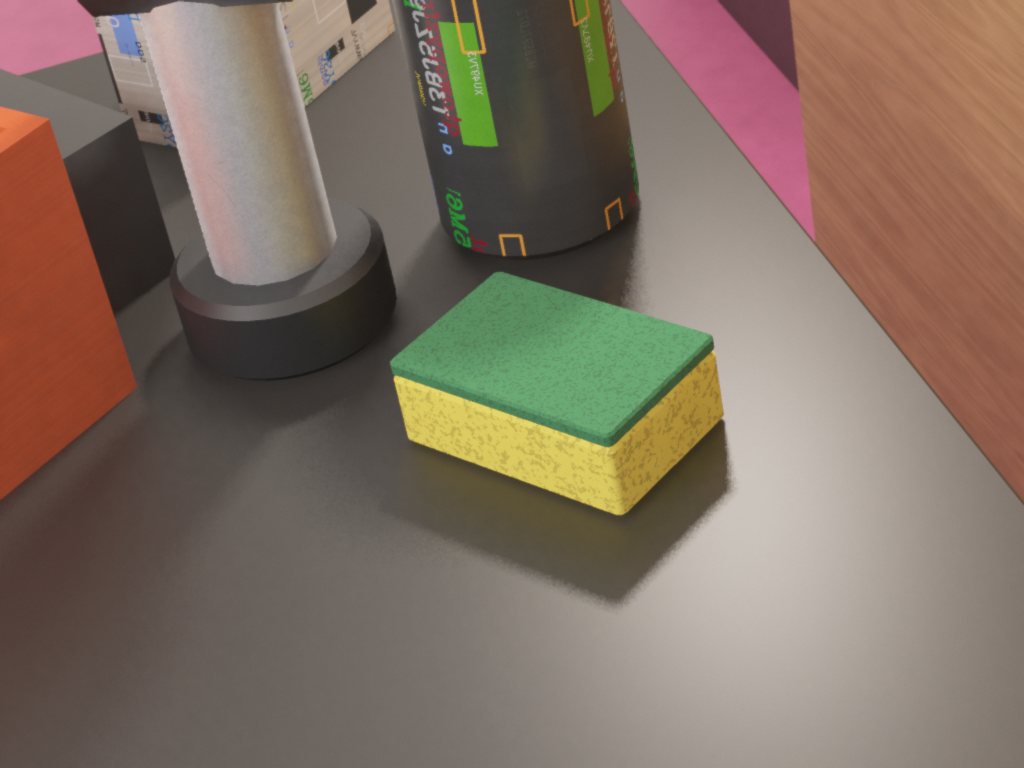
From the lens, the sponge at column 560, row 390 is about 77 cm away.
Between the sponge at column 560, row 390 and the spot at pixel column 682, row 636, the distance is 10 cm.
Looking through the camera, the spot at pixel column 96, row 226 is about 91 cm away.
